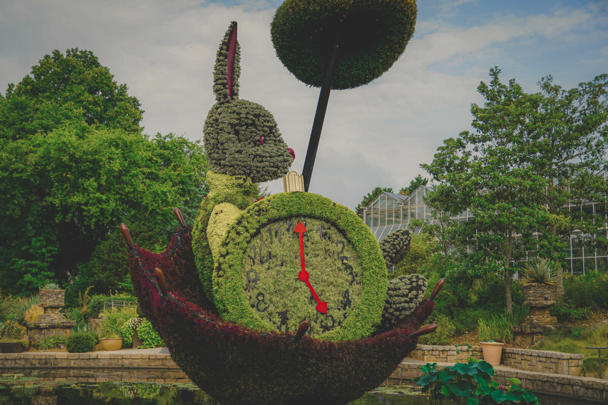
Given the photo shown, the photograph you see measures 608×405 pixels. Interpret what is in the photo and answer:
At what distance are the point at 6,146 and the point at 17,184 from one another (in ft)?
5.39

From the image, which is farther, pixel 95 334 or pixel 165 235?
pixel 165 235

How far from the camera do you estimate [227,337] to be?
4.27 m

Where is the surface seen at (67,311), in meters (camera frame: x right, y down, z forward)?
(-8.69, 4.01, 17.52)

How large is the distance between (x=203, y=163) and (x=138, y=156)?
380cm

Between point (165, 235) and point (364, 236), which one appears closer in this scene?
point (364, 236)

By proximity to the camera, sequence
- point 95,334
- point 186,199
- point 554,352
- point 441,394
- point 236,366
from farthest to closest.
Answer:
point 186,199, point 95,334, point 554,352, point 441,394, point 236,366

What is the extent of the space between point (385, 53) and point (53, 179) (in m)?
18.1

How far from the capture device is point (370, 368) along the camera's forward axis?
182 inches

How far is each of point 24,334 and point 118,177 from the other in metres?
8.52

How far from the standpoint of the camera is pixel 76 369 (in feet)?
39.3

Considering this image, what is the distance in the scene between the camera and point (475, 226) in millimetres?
13914

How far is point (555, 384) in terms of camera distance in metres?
8.80

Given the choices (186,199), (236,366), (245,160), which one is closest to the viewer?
(236,366)

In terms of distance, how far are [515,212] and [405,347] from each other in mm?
9360

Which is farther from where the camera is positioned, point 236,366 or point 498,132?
point 498,132

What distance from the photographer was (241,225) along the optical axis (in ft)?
16.1

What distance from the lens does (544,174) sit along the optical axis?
14.8m

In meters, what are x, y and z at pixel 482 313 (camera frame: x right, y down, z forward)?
(5.07, 3.17, 13.58)

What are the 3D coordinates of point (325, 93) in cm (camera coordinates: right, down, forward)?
(28, -146, 639)

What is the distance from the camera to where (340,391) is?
15.0 ft

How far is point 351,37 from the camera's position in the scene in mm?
6488

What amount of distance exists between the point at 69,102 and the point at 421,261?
57.6 feet
